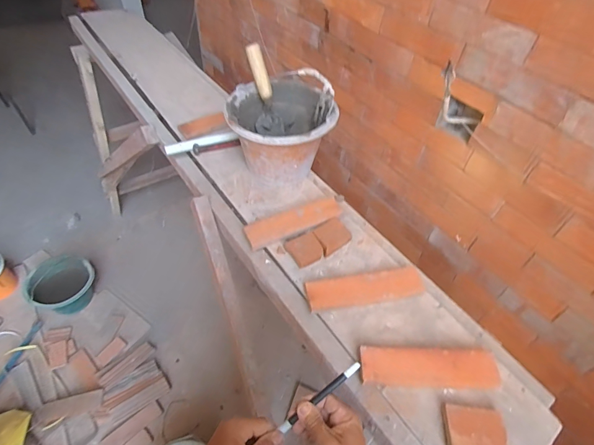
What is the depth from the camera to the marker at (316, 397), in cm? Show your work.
Edge pixels: (279, 431), (359, 362)
Physical size across the view: about 13.7 cm
Size in pixels = sqrt((359 - 279)^2 + (431 - 362)^2) = 106 px
Focal length: about 350 px
Distance = focal length * physical size / size in pixels = 350 * 13.7 / 106 = 45.2 cm
